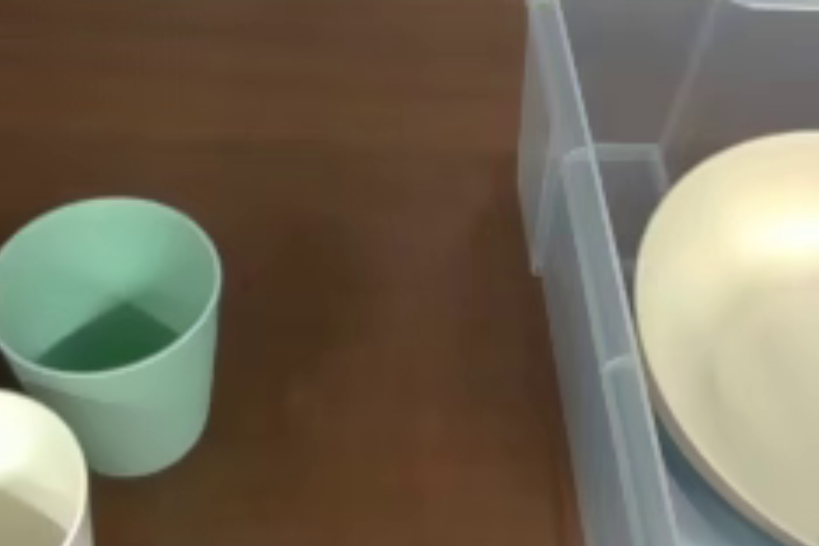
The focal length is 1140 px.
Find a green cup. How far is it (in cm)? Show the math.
Position in the image: (103, 285)
Opposite edges: (101, 201), (101, 470)
Apparent size = 470 - 201 = 269 px
Physical size: about 9.5 cm
Depth = focal length * physical size / apparent size = 1140 * 9.5 / 269 = 40.3 cm
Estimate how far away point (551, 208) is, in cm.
43.3
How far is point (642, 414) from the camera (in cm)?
29.7
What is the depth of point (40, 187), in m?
0.512
